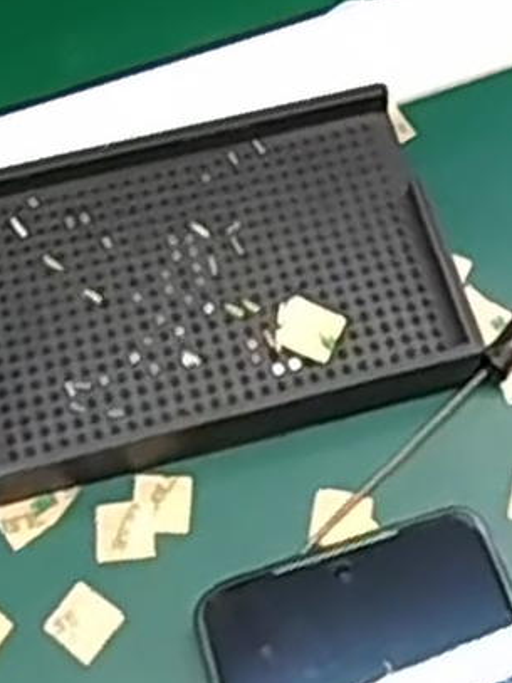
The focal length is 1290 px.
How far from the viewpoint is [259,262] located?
0.366 metres

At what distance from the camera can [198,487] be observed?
0.356 metres

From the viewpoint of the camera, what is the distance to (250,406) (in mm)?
352

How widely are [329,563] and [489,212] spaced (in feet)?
0.397

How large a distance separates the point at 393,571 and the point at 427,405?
0.164ft

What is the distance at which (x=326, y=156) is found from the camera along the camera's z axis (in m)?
0.380

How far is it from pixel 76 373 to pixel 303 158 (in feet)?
0.304

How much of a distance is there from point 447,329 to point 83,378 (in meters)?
0.101

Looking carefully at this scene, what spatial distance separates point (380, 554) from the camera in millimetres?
335

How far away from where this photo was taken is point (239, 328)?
35.8 centimetres

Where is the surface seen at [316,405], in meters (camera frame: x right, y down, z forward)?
(0.017, 0.017, 0.355)

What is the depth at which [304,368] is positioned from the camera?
0.353 m

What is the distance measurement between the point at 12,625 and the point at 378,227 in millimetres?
146

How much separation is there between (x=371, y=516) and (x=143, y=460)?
6.4 cm

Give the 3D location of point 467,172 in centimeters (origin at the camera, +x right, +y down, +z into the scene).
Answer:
(6.5, -5.2, 39.2)

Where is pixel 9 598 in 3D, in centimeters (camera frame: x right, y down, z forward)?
(-6.4, 6.6, 34.4)

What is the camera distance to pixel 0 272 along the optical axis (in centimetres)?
36.5

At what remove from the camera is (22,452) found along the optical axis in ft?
1.130
